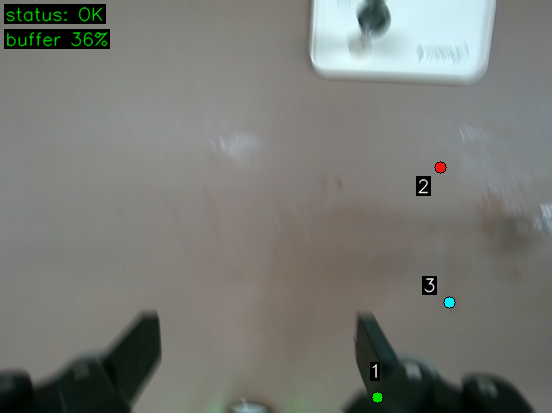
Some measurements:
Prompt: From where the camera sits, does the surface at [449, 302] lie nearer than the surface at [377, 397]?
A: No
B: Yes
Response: A

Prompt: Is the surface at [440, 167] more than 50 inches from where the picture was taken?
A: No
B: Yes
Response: A

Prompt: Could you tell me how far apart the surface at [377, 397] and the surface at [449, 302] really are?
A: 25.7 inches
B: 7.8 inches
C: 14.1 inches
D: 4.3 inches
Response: A

